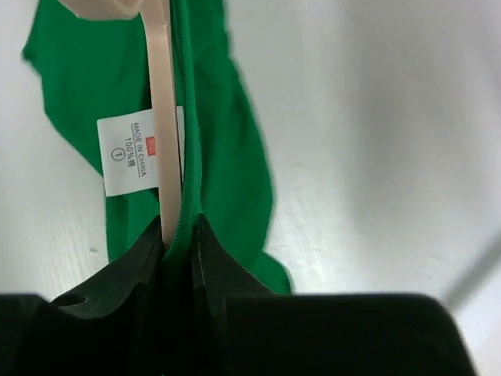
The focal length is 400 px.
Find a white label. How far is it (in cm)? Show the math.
Position in the image: (126, 137)
Edges: (124, 115), (133, 191)
Size in pixels = sqrt((133 - 124)^2 + (191 - 115)^2) = 77 px
Actual size: about 3.0 cm
Depth = focal length * actual size / size in pixels = 400 * 3.0 / 77 = 15.6 cm
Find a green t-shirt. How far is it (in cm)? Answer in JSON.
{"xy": [90, 64], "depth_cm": 33.2}
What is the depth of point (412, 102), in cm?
35.0
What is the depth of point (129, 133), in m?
0.152
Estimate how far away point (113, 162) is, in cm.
15.2
